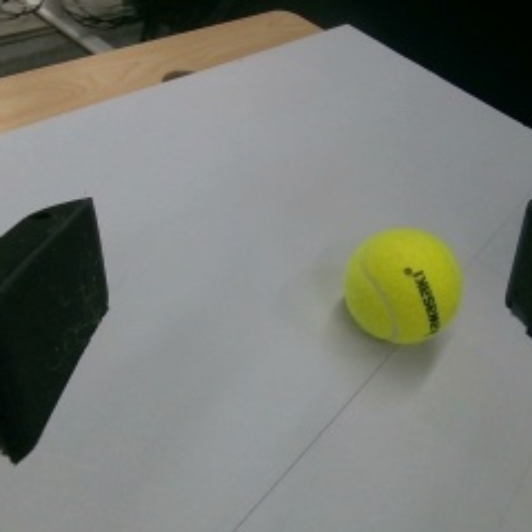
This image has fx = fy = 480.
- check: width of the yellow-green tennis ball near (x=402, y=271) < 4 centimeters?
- nope
